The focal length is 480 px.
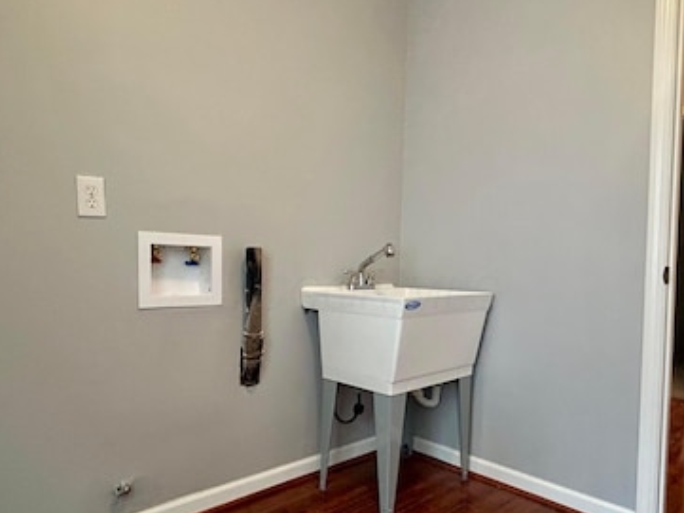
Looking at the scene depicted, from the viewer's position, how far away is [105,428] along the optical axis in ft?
5.07

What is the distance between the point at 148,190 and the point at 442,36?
4.90 feet

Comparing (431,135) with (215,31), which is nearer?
(215,31)

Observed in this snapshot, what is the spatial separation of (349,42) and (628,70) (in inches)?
44.7

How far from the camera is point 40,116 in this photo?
1.46 m

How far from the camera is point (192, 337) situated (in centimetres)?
174

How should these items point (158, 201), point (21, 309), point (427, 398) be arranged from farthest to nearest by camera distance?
point (427, 398) > point (158, 201) > point (21, 309)

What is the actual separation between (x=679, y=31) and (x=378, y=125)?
1203mm

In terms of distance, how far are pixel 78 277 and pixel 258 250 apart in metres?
0.60

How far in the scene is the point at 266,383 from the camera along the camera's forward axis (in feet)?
6.33

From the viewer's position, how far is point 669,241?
5.04ft

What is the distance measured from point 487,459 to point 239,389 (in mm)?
1097

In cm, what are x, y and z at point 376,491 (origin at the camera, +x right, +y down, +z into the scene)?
(14, 97, 191)

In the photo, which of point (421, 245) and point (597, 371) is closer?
point (597, 371)

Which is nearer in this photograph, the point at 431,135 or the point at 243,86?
the point at 243,86

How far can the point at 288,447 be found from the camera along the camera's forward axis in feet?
6.51

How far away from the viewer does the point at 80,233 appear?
151cm

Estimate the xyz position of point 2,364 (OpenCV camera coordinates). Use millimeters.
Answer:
(-924, 305, 1381)

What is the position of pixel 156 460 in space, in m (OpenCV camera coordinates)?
(-0.62, 0.70, 1.64)

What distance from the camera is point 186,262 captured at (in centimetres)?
176

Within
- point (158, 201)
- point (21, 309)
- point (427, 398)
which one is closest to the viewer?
point (21, 309)

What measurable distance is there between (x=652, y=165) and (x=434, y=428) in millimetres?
1442

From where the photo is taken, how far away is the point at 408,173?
2390 millimetres
